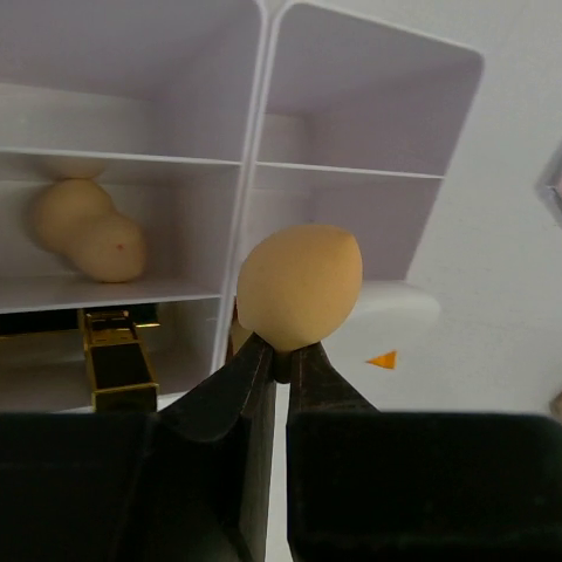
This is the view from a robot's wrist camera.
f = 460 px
What's the minimum gripper opening that fits around the beige egg-shaped sponge near (x=301, y=278) (centimetres)? A rough figure will do. Reply in plain English.
Somewhere near 3 cm.
How far into the scene is the beige egg-shaped sponge near (x=301, y=278), counting from the camera (centimetres)? A rough figure will do. Reply in plain English.
Close to 12 cm.
